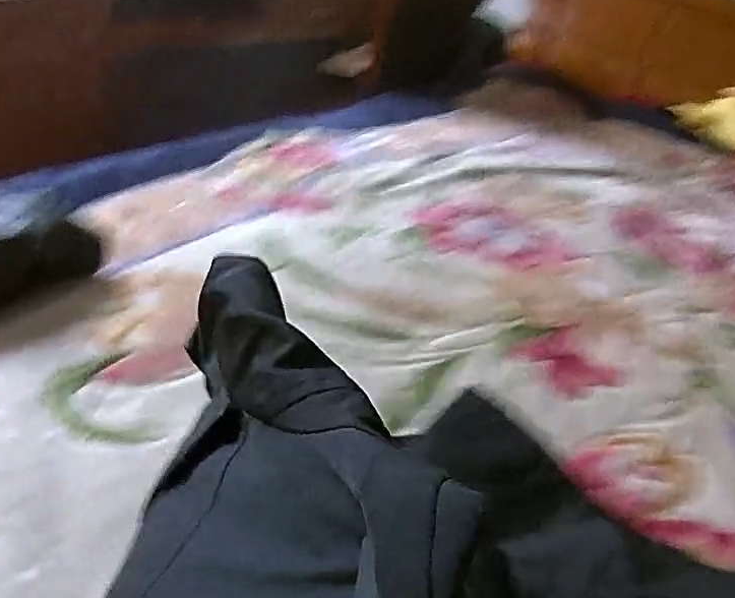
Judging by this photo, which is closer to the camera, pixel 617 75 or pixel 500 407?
pixel 500 407

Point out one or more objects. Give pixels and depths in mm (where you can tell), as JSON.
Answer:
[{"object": "black garment", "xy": [251, 537]}, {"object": "floral bedspread", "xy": [668, 313], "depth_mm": 651}]

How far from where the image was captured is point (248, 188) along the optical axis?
2.447ft

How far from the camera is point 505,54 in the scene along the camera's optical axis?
179.9 centimetres

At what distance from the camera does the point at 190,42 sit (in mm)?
1355

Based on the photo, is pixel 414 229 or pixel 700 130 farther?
pixel 700 130

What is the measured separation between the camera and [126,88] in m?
1.26

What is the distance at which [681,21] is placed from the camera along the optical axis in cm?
151.3

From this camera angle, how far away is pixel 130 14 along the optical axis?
1167mm

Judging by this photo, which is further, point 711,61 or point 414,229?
point 711,61

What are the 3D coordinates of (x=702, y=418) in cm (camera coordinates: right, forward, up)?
(28.9, 47.7, -9.5)

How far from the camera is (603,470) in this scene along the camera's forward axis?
40.2cm

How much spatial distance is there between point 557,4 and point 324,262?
4.963ft

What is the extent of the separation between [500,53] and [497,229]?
4.141ft

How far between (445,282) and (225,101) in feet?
3.76

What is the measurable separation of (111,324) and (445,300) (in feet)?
0.97

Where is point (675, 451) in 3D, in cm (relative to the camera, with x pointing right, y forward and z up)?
(23.8, 43.2, -11.2)

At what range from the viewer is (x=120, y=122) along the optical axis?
1287 mm
